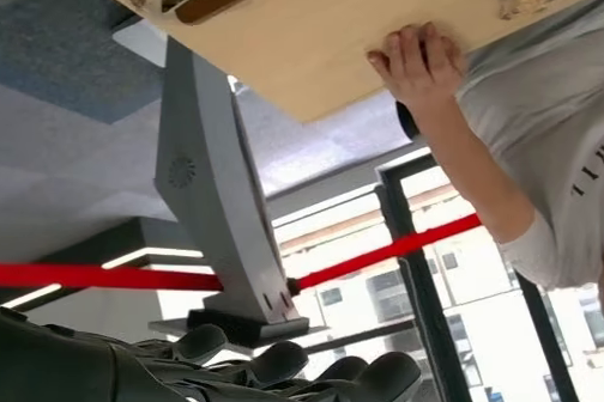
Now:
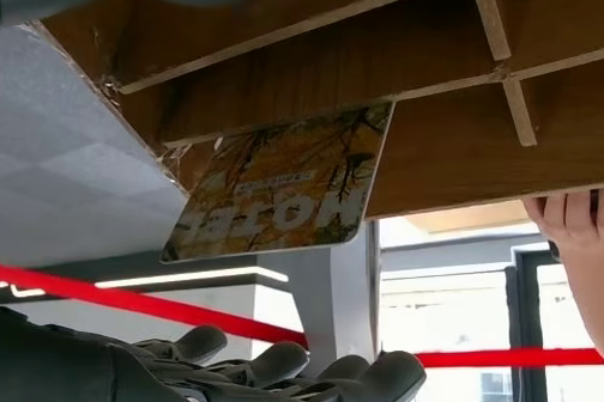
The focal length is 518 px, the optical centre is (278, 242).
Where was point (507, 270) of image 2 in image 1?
[377, 190]
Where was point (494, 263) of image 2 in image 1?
[364, 187]
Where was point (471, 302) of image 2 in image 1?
[354, 233]
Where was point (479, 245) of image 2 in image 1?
[348, 174]
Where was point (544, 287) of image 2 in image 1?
[412, 200]
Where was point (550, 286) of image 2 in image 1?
[416, 198]
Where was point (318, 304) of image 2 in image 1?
[221, 244]
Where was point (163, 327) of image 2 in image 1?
hidden
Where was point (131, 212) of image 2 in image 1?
out of view
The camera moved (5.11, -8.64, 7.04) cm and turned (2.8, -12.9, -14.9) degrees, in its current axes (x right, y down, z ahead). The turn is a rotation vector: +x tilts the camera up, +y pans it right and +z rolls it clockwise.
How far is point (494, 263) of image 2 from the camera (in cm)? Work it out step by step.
Match in image 1: (364, 187)
Lens distortion: small
With the camera's turn undone = (364, 187) rotated by (-2.8, 12.9, 14.9) degrees = (498, 251)
Parallax in y = 251 - 263 = -12 px
Pixels from centre = 251 - 242 = 9 px
Depth = (focal length · move down - pixels from centre · move ahead) / parallax = (518 · (-8.64) - 9 · 7.04) / (-12) = (-4475.52 - 63.36) / (-12) = -4538.88 / (-12) = 378.2 cm
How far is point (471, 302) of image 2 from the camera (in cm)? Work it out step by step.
Match in image 1: (354, 233)
Lens distortion: small
With the camera's turn undone = (354, 233) rotated by (-2.8, 12.9, 14.9) degrees = (475, 295)
Parallax in y = 295 - 302 = -7 px, too small to triangulate
Estimated depth ≈ 415.2 cm
